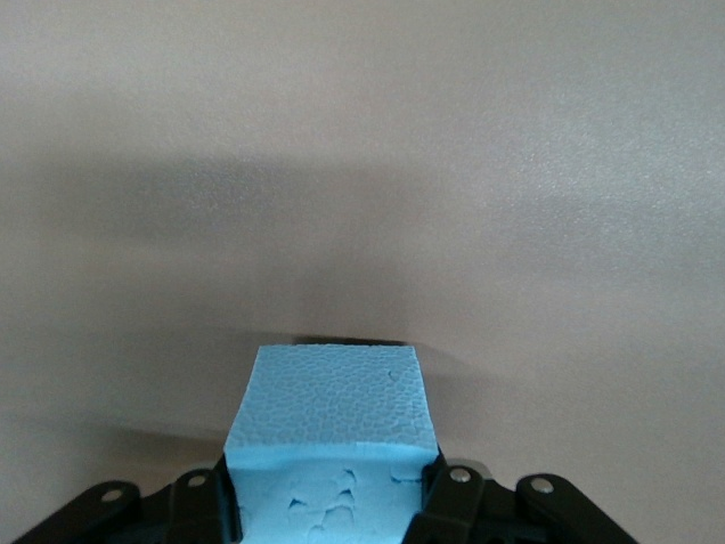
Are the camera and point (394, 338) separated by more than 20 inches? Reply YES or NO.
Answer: NO
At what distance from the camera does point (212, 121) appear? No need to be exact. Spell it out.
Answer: seven inches
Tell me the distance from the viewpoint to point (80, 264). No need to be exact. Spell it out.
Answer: eight inches
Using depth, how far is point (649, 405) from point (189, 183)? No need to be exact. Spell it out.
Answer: eight inches
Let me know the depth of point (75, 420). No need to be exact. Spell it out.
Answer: eight inches
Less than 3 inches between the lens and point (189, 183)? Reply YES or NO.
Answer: NO
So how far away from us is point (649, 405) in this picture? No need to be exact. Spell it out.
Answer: seven inches
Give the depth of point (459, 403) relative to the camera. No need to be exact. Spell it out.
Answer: seven inches
